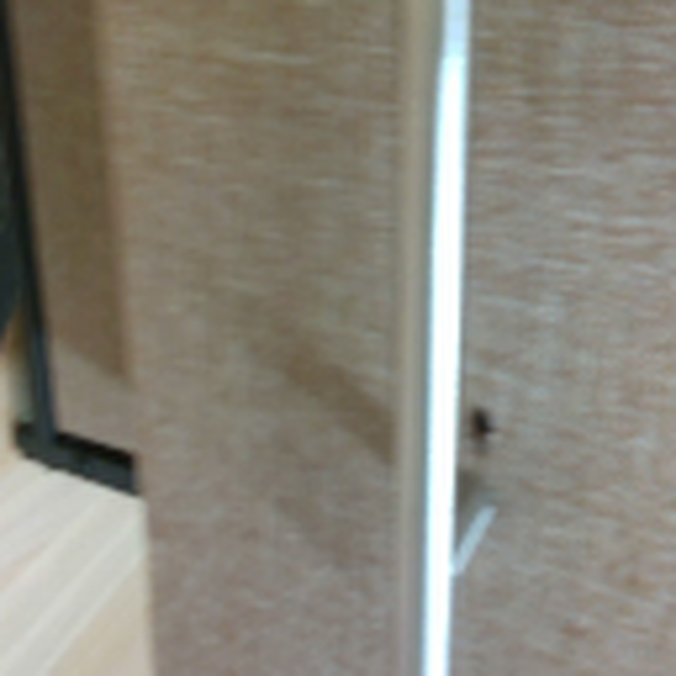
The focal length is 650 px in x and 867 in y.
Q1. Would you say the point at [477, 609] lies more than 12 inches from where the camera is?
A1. Nope.

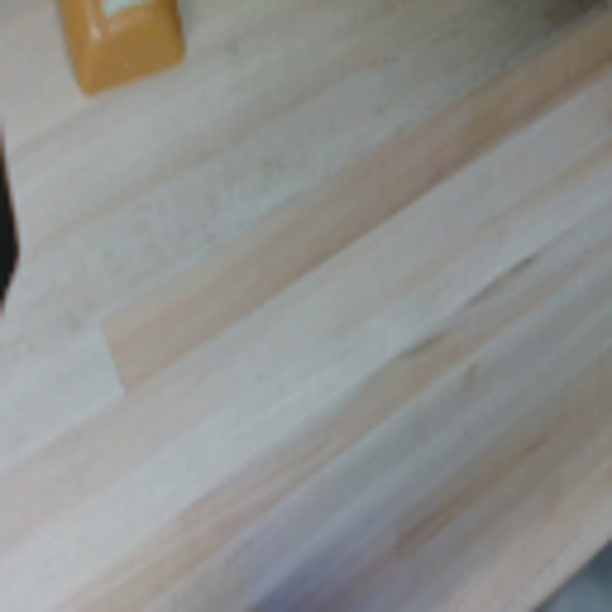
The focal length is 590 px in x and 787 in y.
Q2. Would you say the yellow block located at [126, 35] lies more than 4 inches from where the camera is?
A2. Yep.

